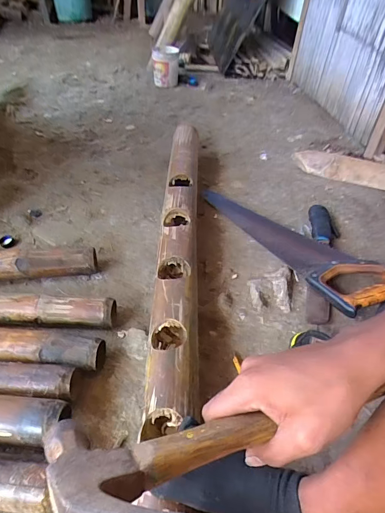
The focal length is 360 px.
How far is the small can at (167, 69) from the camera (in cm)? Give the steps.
Edge pixels: (165, 45), (165, 88)
True span ≈ 18.1 cm
Apparent span = 88 - 45 = 43 px
Depth = focal length * true span / apparent span = 360 * 18.1 / 43 = 151.5 cm
